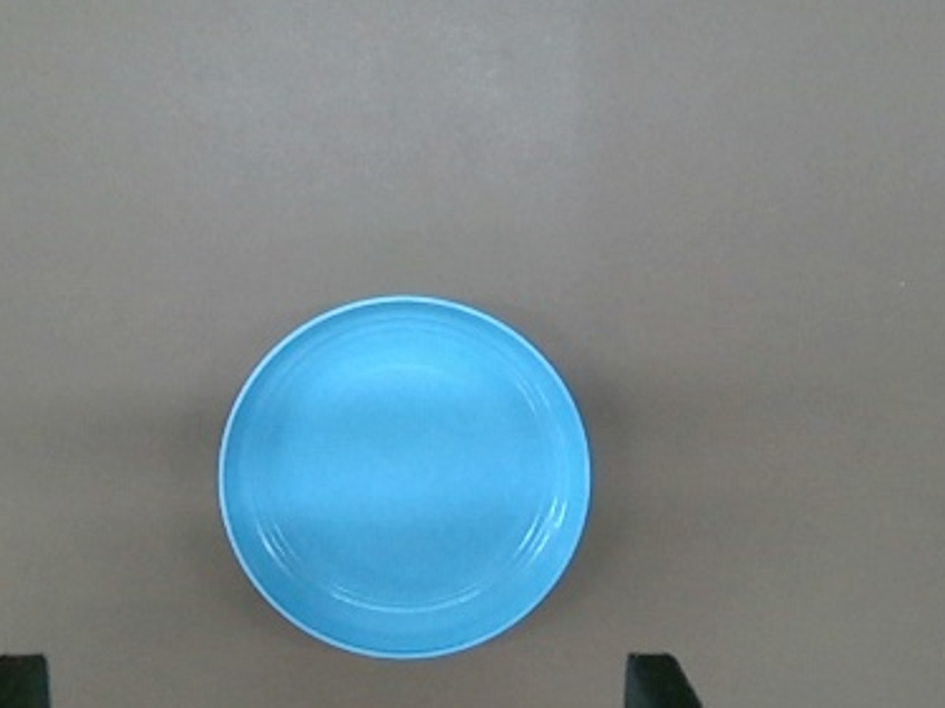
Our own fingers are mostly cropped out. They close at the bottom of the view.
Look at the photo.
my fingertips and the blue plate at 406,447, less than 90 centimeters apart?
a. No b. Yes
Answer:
b.
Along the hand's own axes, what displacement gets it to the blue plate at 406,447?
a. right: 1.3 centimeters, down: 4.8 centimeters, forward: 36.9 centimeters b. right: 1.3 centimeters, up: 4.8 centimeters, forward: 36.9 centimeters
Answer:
a.
